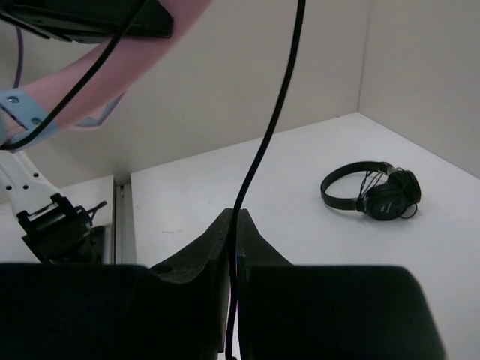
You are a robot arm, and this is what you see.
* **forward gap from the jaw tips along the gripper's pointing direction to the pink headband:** 8.3 centimetres.
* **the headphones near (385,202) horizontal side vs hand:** Right.
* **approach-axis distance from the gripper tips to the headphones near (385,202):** 21.7 centimetres.
